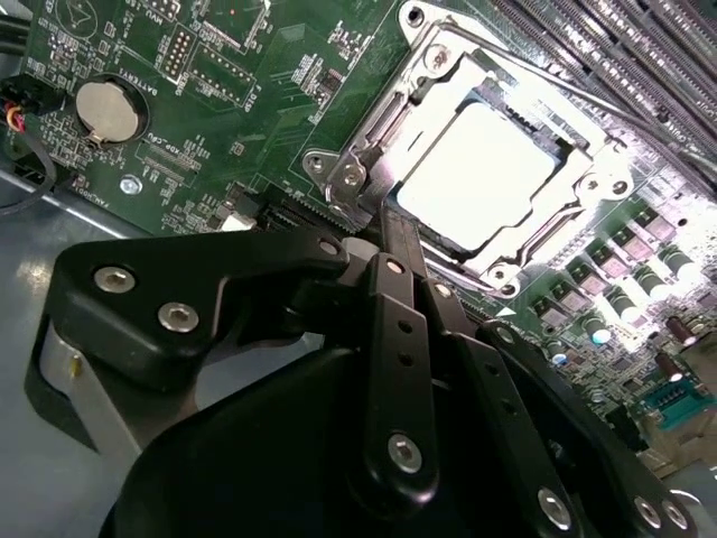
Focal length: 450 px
Q1. Is the spot at [412, 491] in excess of 0.039 m from the lens? (yes/no)
A1. Yes.

Q2. Estimate depth: the spot at [524, 328]. Give it in m. Number only.
A2. 0.20

Q3. How far off is the spot at [381, 278] from whoever took this picture? Give it in m. Number only.
A3. 0.11

Q4. Find out if the spot at [493, 129] is farther than 0.094 m from the camera
(yes/no)
A4. Yes.

Q5. From where this photo was taken, how far away is the spot at [379, 359]? Give it in m. Number only.
A5. 0.08

